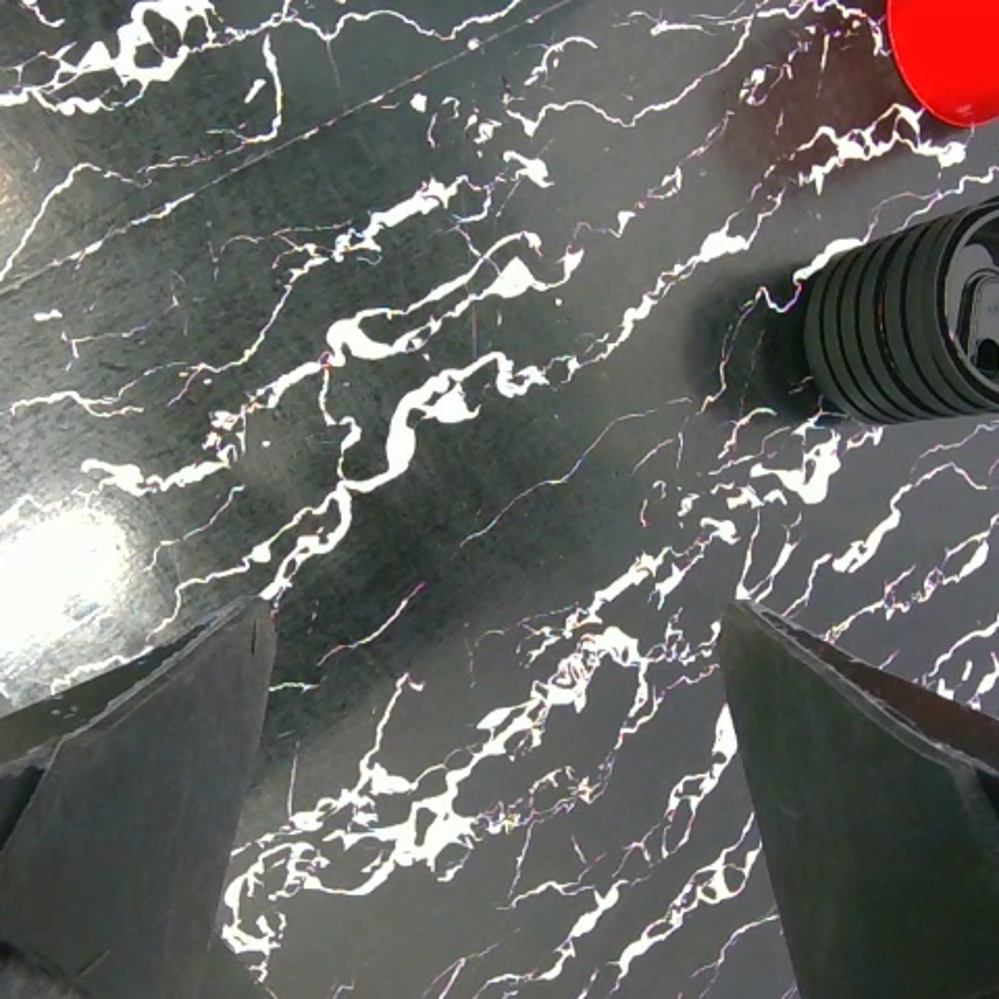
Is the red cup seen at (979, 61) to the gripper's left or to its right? right
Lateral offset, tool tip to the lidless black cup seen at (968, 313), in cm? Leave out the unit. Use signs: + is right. 20.3
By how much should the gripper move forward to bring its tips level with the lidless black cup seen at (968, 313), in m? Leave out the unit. 0.207
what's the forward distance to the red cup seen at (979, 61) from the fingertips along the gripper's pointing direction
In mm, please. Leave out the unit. 339
